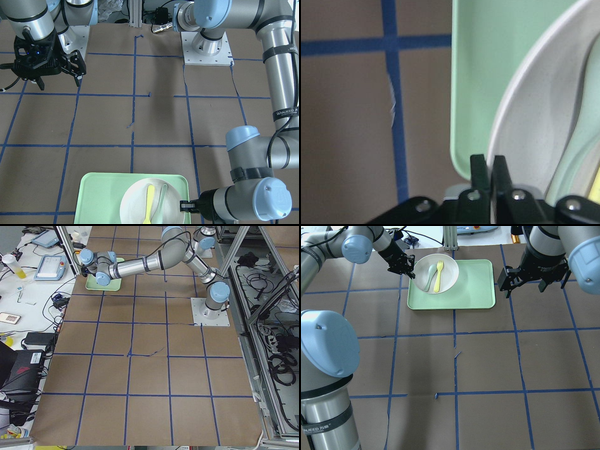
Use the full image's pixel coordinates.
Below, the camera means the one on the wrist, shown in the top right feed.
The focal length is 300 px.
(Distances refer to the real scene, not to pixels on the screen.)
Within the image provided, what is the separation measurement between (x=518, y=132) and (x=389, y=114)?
0.108 meters

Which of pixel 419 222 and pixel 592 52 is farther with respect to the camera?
pixel 592 52

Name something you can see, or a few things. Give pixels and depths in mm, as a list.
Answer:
- plate (538, 140): 171 mm

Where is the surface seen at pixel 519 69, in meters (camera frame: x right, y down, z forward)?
(0.034, -0.020, 0.142)

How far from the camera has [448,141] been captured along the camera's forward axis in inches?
9.87

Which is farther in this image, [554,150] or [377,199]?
[377,199]

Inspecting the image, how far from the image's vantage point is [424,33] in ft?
0.715

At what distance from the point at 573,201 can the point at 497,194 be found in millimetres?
29

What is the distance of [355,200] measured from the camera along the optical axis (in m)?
0.242

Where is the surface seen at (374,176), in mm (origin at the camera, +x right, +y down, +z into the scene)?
(-61, 52, 241)

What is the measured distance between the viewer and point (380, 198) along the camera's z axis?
0.248m

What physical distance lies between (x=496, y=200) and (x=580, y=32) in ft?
0.322

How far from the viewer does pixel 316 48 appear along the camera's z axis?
19.9 cm

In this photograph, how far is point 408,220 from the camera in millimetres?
100

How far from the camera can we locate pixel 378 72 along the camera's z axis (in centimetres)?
21.8

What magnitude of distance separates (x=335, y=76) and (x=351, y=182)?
8.4 centimetres

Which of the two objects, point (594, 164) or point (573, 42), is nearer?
point (573, 42)

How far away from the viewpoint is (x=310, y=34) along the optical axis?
0.195m
